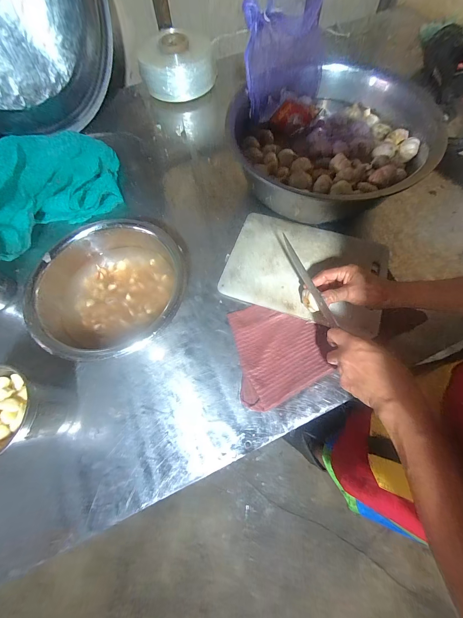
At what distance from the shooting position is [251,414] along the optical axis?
447 millimetres

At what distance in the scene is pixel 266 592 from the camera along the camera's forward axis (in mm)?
889

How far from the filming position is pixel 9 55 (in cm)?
52.3

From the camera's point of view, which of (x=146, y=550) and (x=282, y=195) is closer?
(x=282, y=195)

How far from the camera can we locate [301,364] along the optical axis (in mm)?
470

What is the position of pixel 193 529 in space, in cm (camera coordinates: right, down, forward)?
(-14.9, 87.1, 95.3)

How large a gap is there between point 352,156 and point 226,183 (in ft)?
1.030

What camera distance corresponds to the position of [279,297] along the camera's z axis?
0.517m

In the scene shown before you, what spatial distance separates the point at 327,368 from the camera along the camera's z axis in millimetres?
465

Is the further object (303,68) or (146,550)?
(146,550)

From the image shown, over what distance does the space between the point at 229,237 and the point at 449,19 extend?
1.286 metres

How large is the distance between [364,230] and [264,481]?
40.84 inches

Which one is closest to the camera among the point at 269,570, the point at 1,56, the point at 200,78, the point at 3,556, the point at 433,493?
the point at 433,493

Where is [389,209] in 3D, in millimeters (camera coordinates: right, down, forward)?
(402, -254, 614)

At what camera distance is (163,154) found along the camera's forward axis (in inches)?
29.12

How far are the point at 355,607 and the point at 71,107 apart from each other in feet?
6.250

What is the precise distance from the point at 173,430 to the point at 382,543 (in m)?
1.059

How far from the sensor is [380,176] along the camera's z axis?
0.484 meters

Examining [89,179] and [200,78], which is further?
[200,78]

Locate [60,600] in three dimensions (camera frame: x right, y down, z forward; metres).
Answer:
(-0.736, 1.249, 1.034)

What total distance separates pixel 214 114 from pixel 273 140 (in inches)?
15.39

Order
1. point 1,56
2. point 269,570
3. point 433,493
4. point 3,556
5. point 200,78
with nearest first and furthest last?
point 433,493 → point 3,556 → point 1,56 → point 200,78 → point 269,570

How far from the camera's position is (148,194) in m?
0.690
